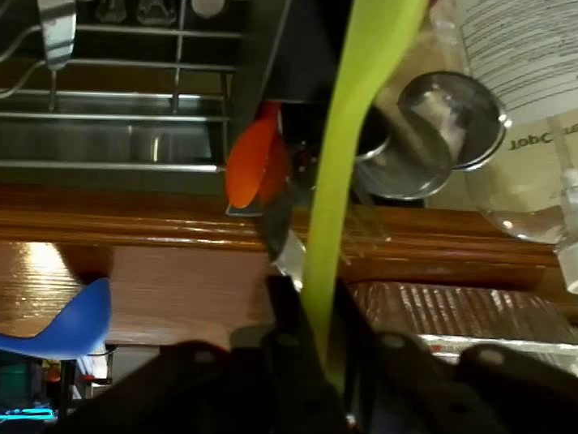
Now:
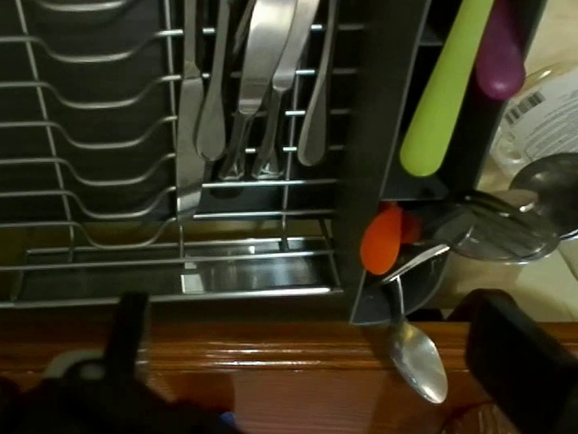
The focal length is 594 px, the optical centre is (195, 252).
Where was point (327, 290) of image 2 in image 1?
[213, 168]
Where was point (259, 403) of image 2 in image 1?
[135, 270]
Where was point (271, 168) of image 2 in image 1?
[159, 13]
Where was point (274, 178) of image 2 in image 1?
[164, 26]
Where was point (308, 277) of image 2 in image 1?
[196, 149]
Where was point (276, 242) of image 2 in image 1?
[167, 99]
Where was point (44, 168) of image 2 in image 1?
out of view
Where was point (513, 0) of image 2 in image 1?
out of view
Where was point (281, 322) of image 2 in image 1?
[162, 195]
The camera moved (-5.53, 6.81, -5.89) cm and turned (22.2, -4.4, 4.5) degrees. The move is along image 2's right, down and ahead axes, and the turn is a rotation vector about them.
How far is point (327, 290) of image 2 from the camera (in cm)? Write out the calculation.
In image 1: (213, 168)
Lens distortion: small
Without the rotation = (213, 168) rotated by (-22.2, 4.4, -4.5) degrees = (263, 399)
Disparity in y = 399 - 290 = 109 px
Pixels from centre = 399 - 252 = 147 px
Depth = (focal length · move down - pixels from centre · move ahead) / disparity = (594 · 6.81 - 147 · (-5.89)) / 109 = (4045.14 - (-865.83)) / 109 = 4910.97 / 109 = 45.1 cm
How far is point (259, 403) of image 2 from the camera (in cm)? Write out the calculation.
In image 1: (135, 270)
Lens distortion: small
Without the rotation = (135, 270) rotated by (-22.2, 4.4, -4.5) degrees = (189, 518)
Disparity in y = 518 - 403 = 115 px
Pixels from centre = 518 - 252 = 266 px
Depth = (focal length · move down - pixels from centre · move ahead) / disparity = (594 · 6.81 - 266 · (-5.89)) / 115 = (4045.14 - (-1566.74)) / 115 = 5611.88 / 115 = 48.8 cm
